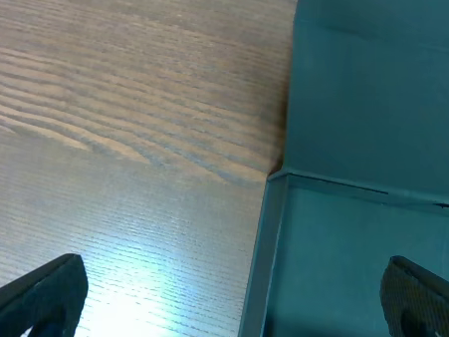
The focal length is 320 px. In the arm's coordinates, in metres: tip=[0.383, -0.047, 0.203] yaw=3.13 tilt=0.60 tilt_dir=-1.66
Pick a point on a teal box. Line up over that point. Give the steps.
Teal box: pixel (402, 181)
Going straight down, the gripper lands at: (218, 225)
Gap right in the image ≈ 0.136 m
Gap up in the image ≈ 0.038 m
Image right, in the arm's axes = (cos(yaw), sin(yaw)) = (cos(3.13), sin(3.13)) = (-1.000, 0.012)
Image up, in the arm's axes = (-sin(yaw), cos(yaw)) = (-0.012, -1.000)
Move = gap right × image right + gap up × image up = 0.136 × (-1.000, 0.012) + 0.038 × (-0.012, -1.000) = (-0.136, -0.036) m
New position = tip + move = (0.383, -0.047) + (-0.136, -0.036) = (0.247, -0.083) m
Distance to move = √((-0.136)² + (-0.036)²) = 0.141 m
Lined up before moving (within 0.02 m)? 0.141 ≥ 0.02, so no
